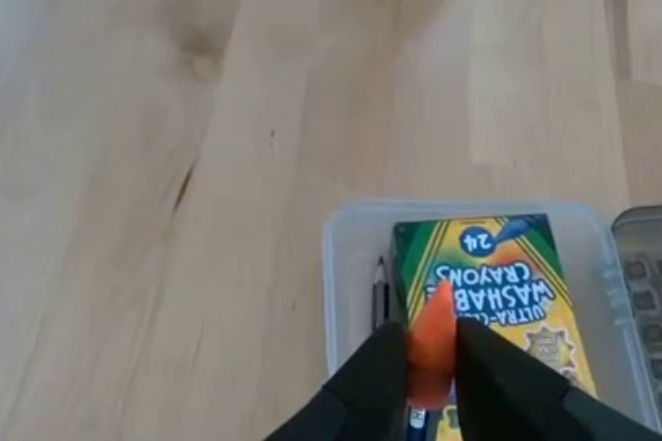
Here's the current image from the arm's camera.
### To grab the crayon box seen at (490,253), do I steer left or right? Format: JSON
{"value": "right"}

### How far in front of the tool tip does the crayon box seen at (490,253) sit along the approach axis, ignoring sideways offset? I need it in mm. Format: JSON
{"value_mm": 122}

